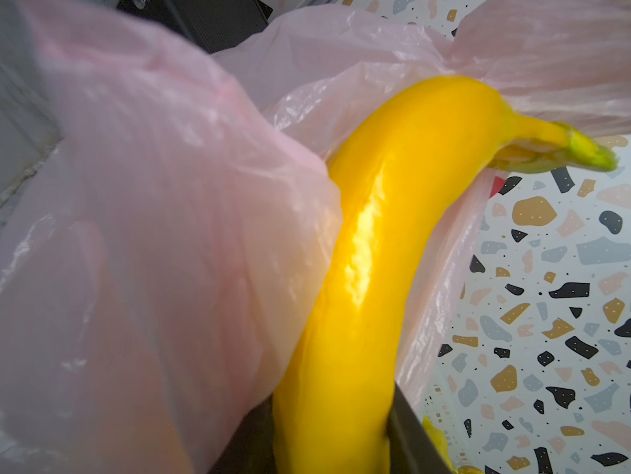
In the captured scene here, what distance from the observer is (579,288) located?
44.9 cm

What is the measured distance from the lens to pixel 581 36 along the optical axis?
0.317 ft

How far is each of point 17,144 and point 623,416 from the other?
85.1 cm

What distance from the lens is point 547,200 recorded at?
1.502 ft

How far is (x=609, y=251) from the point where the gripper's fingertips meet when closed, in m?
0.597

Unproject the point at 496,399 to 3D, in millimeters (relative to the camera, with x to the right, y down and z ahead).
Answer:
(381, 317, 535)

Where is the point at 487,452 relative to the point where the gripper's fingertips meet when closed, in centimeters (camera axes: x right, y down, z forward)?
(36.6, 38.3, 45.8)

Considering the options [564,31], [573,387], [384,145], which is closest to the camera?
[384,145]

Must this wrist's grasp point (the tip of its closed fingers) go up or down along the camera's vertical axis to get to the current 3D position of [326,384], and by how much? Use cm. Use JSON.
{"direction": "up", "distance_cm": 1.9}

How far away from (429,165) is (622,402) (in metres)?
0.687

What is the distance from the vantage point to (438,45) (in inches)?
4.42

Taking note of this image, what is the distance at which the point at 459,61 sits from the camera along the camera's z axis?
11.6cm

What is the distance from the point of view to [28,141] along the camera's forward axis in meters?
0.186

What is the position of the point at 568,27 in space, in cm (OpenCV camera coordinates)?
(10.0, -7.7, 9.8)

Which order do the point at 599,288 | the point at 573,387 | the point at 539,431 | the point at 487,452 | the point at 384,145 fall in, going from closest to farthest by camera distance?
the point at 384,145
the point at 599,288
the point at 573,387
the point at 539,431
the point at 487,452

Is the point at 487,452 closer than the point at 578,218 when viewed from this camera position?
No

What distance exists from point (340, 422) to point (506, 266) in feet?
1.898

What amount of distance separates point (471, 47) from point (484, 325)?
0.565 meters

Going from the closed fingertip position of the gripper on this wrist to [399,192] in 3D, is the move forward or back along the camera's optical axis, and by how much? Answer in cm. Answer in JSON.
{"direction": "back", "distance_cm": 2.8}

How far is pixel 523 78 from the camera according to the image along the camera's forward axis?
0.116 m

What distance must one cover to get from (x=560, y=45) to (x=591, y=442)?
0.692 m

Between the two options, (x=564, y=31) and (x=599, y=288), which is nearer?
(x=564, y=31)

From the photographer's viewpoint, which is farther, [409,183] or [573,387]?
[573,387]

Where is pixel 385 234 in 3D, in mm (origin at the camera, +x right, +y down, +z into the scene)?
(17, -1, 64)

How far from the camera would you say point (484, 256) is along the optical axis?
520mm

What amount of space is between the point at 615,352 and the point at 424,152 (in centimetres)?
64.8

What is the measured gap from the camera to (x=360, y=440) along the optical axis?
0.204 feet
